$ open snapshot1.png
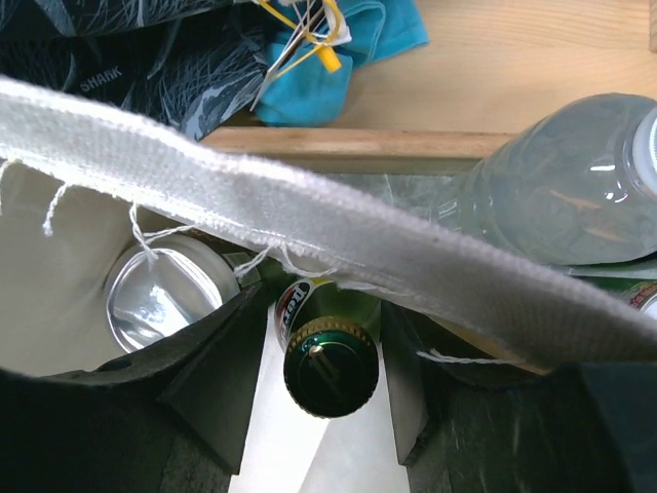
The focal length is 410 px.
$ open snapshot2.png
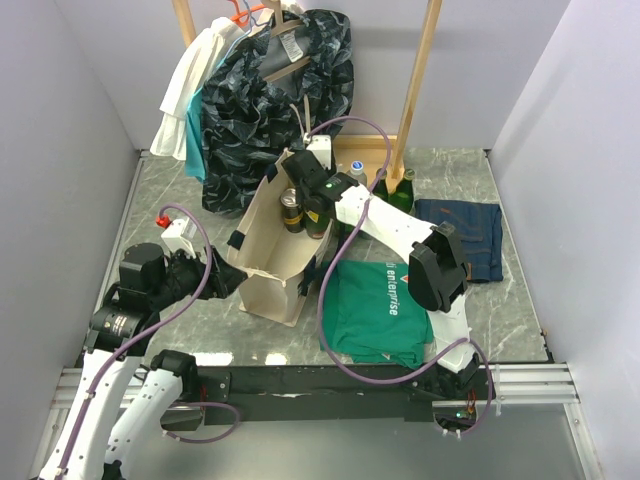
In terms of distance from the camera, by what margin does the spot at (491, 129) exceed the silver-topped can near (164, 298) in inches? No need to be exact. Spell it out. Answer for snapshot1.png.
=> Six inches.
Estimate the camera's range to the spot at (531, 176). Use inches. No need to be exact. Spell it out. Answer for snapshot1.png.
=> Six inches.
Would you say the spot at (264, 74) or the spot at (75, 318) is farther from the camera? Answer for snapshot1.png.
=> The spot at (264, 74).
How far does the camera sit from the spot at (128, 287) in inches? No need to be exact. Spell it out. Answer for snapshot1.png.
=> Six inches.
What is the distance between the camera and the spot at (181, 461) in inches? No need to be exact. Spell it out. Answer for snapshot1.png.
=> Three inches.
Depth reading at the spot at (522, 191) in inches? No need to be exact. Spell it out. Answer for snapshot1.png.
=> Six inches.
